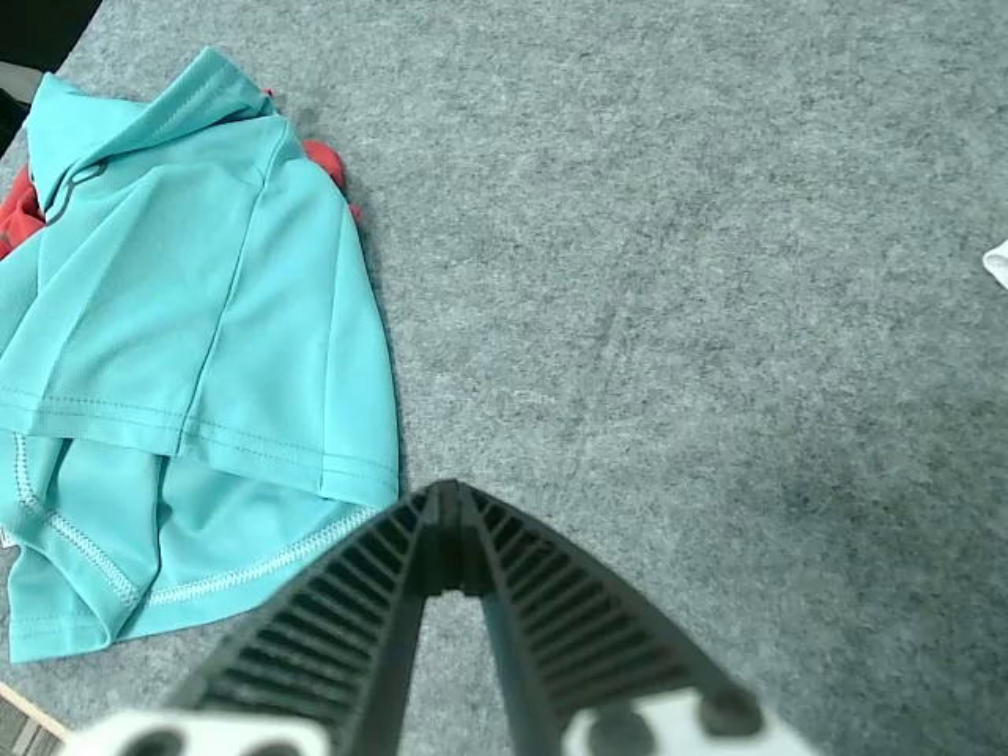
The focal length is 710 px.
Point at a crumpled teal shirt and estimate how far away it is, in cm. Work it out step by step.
Pixel: (188, 348)
Opposite edges: (169, 85), (211, 621)
Apparent size = sqrt((211 - 169)^2 + (621 - 85)^2) = 538 px
True size: about 22.5 cm
Distance = focal length * true size / apparent size = 710 * 22.5 / 538 = 29.7 cm
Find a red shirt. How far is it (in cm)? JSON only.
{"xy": [325, 161], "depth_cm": 34.1}
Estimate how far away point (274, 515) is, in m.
0.30
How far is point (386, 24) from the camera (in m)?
0.37
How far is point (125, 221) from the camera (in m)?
0.30
